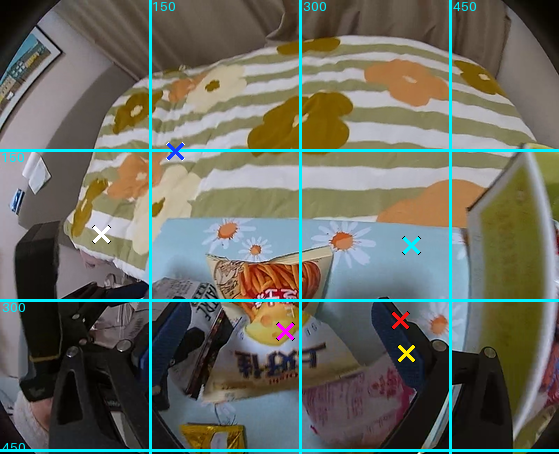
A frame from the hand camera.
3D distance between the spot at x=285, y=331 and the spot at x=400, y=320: 6.8cm
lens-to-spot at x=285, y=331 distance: 12.2cm
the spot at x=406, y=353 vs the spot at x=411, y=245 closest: the spot at x=406, y=353
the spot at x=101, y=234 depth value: 52.8cm
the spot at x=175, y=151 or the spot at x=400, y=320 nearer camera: the spot at x=400, y=320
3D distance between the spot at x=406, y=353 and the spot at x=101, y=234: 79.8cm
